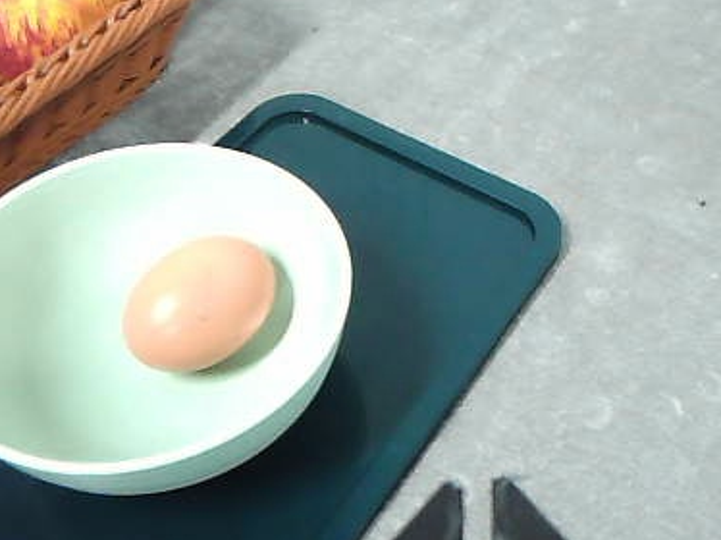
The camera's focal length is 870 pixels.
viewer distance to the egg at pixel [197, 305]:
12.5 inches
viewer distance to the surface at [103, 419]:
12.9 inches
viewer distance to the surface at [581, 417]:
12.8 inches
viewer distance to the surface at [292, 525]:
11.9 inches
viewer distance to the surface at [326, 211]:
12.5 inches
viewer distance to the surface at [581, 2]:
19.3 inches
